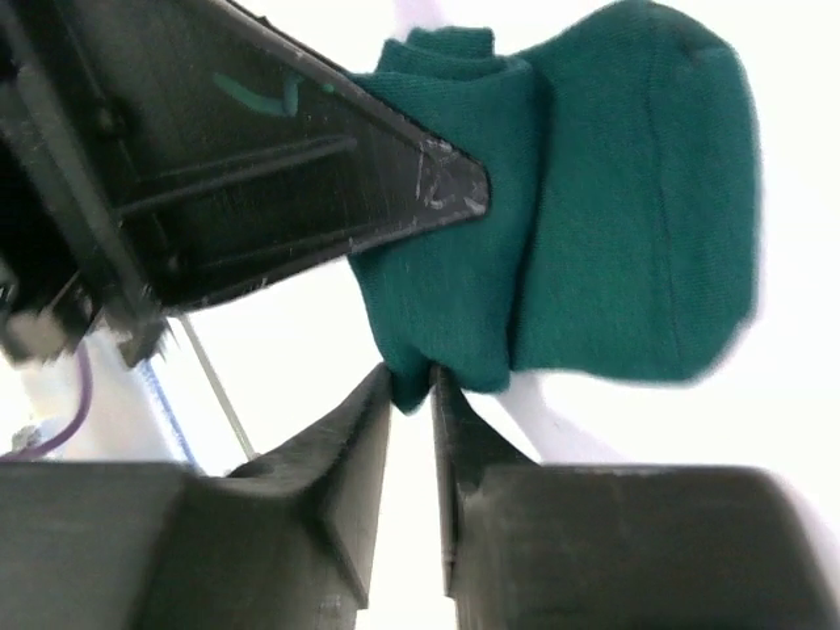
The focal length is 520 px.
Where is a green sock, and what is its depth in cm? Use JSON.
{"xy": [617, 124], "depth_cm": 11.2}
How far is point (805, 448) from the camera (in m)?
0.109
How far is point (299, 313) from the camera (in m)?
0.220
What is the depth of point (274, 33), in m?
0.100
